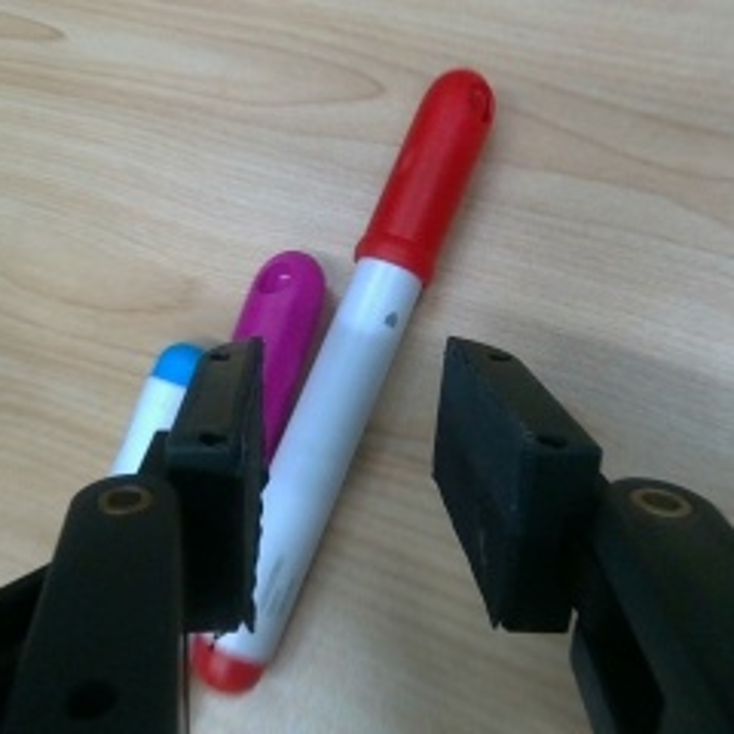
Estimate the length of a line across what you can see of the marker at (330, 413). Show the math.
Real span ~ 13.4 cm
Edge pixels: (217, 686), (473, 73)
Span in the image = sqrt((473 - 217)**2 + (686 - 73)**2) = 664 px
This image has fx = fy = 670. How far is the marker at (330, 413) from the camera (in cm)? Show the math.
Distance from the camera = focal length * real span / span in the image = 670 * 13.4 / 664 = 13.5 cm
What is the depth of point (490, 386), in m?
0.084
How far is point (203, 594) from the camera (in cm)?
8.0
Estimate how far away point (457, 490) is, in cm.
9.4
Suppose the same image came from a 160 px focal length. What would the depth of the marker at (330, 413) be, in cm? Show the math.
Distance from the camera = focal length * real span / span in the image = 160 * 13.4 / 664 = 3.2 cm
